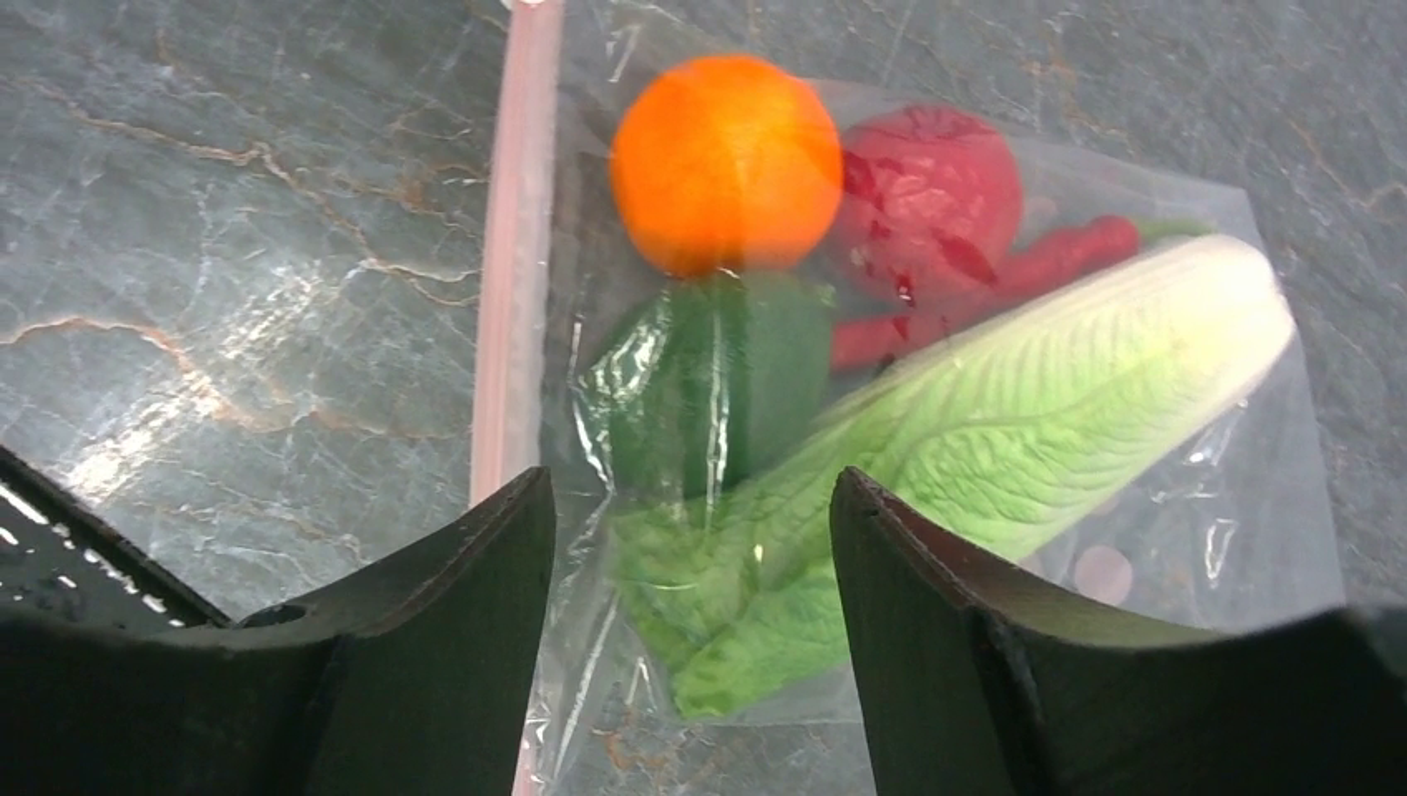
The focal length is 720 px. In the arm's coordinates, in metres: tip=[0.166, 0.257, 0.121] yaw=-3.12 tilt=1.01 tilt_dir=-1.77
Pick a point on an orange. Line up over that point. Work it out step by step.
Orange: at (725, 148)
Spot straight below the gripper: (589, 473)
Gap right in the image ≈ 0.025 m
Gap up in the image ≈ 0.093 m
Image right, in the arm's axes = (cos(yaw), sin(yaw)) = (cos(-3.12), sin(-3.12)) = (-1.000, -0.022)
Image up, in the arm's axes = (-sin(yaw), cos(yaw)) = (0.022, -1.000)
Move = gap right × image right + gap up × image up = 0.025 × (-1.000, -0.022) + 0.093 × (0.022, -1.000) = (-0.023, -0.094) m
New position = tip + move = (0.166, 0.257) + (-0.023, -0.094) = (0.143, 0.163) m
Distance to move = √((-0.023)² + (-0.094)²) = 0.097 m
Already lined up (within 0.02 m)? 0.097 ≥ 0.02, so no
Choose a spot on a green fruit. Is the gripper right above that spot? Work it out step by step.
Green fruit: at (705, 373)
Spot straight below the gripper: (589, 473)
Gap right in the image ≈ 0.024 m
Gap up in the image ≈ 0.029 m
Image right, in the arm's axes = (cos(yaw), sin(yaw)) = (cos(-3.12), sin(-3.12)) = (-1.000, -0.022)
Image up, in the arm's axes = (-sin(yaw), cos(yaw)) = (0.022, -1.000)
Move = gap right × image right + gap up × image up = 0.024 × (-1.000, -0.022) + 0.029 × (0.022, -1.000) = (-0.023, -0.030) m
New position = tip + move = (0.166, 0.257) + (-0.023, -0.030) = (0.143, 0.227) m
Distance to move = √((-0.023)² + (-0.030)²) = 0.038 m
Lined up (within 0.02 m)? 0.038 ≥ 0.02, so no
